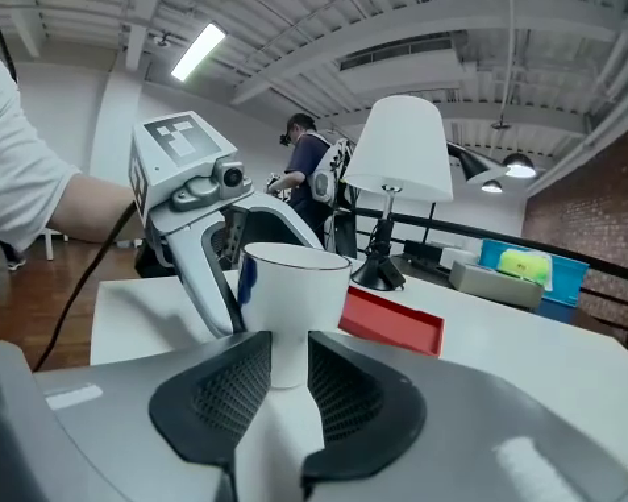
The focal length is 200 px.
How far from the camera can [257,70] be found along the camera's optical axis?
239.5 centimetres

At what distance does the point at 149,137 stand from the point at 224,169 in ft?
0.21

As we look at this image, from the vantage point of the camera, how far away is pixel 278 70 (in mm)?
2154

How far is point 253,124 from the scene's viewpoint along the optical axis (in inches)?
141.12

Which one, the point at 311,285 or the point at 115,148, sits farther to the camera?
the point at 115,148

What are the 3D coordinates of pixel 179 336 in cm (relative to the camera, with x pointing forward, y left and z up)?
(16.0, 12.7, -8.6)

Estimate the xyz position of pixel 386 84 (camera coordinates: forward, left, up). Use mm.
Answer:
(2128, -1048, 2200)

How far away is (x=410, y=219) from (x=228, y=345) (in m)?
1.77

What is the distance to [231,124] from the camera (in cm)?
323.6

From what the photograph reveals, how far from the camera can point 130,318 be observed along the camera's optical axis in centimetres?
15.7

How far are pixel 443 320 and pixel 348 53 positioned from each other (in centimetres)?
267.9

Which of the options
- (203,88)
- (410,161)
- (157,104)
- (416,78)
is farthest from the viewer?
(203,88)

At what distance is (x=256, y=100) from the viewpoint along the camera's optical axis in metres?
3.33

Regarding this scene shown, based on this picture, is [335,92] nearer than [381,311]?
No

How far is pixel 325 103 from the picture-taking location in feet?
10.73

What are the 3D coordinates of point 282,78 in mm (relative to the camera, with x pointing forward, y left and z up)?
(2246, 392, 2485)

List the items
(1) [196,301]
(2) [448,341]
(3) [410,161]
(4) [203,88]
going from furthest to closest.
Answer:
1. (4) [203,88]
2. (3) [410,161]
3. (2) [448,341]
4. (1) [196,301]

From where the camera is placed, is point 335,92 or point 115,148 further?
point 335,92

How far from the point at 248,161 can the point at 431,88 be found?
3.49m

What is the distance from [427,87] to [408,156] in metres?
3.08

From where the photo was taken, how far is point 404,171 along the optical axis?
28.2 centimetres

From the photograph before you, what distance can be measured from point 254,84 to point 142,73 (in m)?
1.88

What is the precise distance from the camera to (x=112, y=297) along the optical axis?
0.569ft
